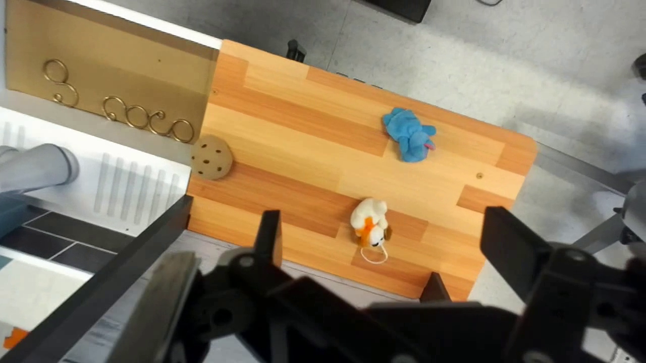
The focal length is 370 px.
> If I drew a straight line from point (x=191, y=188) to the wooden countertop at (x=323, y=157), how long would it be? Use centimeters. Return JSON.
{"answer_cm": 18.3}
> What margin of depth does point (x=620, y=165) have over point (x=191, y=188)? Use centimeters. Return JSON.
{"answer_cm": 52.4}
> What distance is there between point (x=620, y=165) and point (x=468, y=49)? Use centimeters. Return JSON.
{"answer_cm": 53.4}
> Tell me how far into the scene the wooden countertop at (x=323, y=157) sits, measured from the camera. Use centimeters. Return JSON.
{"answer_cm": 45.9}
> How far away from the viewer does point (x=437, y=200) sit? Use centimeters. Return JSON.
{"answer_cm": 46.4}
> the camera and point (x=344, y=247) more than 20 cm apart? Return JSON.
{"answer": true}
